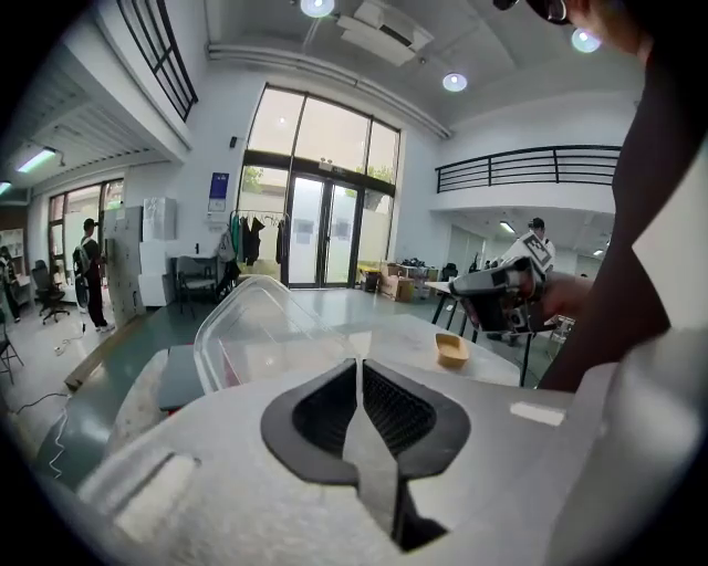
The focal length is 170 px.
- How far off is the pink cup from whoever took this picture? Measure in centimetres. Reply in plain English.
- I can't tell, because I don't see any pink cup.
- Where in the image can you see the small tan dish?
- column 451, row 349
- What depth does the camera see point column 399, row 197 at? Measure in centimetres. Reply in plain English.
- It's about 382 cm away.
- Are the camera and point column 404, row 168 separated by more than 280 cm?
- yep
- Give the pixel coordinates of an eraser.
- No eraser in view, so I can't say.
